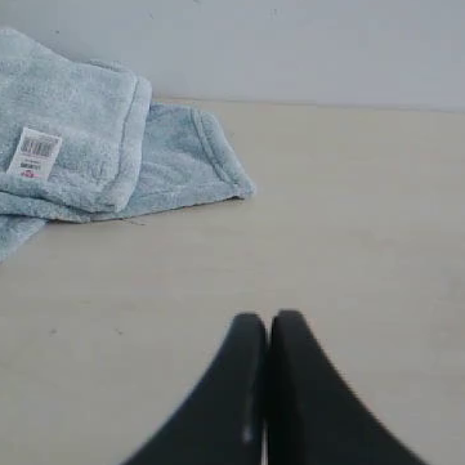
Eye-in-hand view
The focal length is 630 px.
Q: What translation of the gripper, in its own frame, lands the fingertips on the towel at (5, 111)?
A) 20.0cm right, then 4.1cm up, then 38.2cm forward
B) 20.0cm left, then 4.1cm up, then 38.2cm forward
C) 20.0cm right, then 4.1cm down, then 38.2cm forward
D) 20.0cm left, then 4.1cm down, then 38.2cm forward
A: D
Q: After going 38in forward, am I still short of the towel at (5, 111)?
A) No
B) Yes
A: A
